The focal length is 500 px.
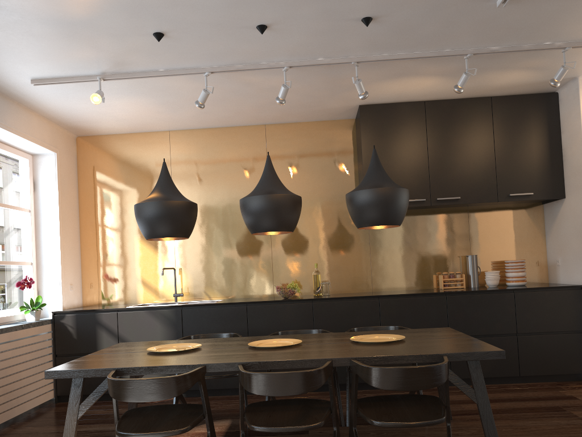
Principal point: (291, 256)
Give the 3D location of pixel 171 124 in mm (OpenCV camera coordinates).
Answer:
(-1278, -1408, 5368)

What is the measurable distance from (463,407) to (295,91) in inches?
121

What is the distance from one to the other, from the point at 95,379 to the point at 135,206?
2379mm

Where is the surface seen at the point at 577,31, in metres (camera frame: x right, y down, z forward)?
(2.08, -1.63, 3.65)

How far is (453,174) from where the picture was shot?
497cm

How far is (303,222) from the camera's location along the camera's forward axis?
550 centimetres

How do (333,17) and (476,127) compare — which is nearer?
(333,17)

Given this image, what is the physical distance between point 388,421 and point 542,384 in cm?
280

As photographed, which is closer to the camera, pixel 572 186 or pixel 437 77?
pixel 437 77

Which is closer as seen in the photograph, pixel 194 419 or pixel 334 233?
pixel 194 419

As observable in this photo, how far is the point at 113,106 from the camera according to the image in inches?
186

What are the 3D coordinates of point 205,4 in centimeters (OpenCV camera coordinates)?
(-52, -152, 304)

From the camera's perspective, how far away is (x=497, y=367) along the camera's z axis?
4680 millimetres

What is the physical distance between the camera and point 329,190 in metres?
5.50

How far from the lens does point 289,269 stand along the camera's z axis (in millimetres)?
5494

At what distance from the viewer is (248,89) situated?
4.47 m

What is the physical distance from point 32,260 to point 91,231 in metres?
0.74

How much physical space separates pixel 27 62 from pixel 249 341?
2.61m

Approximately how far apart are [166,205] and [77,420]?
134cm

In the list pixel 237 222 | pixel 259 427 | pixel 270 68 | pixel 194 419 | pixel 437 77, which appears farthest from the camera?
pixel 237 222

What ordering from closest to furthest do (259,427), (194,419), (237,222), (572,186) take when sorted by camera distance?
(259,427)
(194,419)
(572,186)
(237,222)

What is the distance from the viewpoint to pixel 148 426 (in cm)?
261

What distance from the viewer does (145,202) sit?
124 inches
